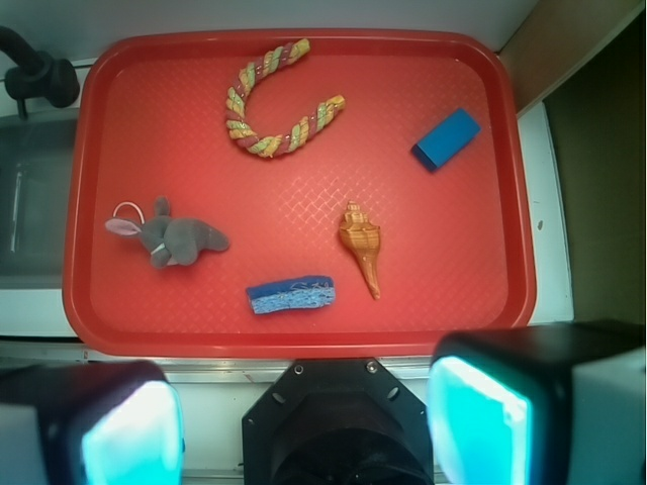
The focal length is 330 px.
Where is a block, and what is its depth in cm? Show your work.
Pixel: (445, 138)
Endpoints: (435, 126), (457, 152)
Size in the image = √((457 − 435)² + (152 − 126)²) = 34 px
Physical size ≈ 3.1 cm
Depth = focal length × physical size / size in the image = 330 × 3.1 / 34 = 30.1 cm
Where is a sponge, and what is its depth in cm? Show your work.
Pixel: (291, 295)
Endpoints: (248, 299), (335, 289)
Size in the image = √((335 − 248)² + (299 − 289)²) = 88 px
Physical size ≈ 7.2 cm
Depth = focal length × physical size / size in the image = 330 × 7.2 / 88 = 27.0 cm
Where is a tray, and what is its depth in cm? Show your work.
Pixel: (303, 343)
Endpoints: (71, 194), (525, 194)
Size in the image = 525 − 71 = 454 px
Physical size ≈ 41.0 cm
Depth = focal length × physical size / size in the image = 330 × 41.0 / 454 = 29.8 cm
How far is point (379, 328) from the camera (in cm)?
29.4
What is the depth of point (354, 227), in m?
0.288
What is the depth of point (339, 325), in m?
0.293
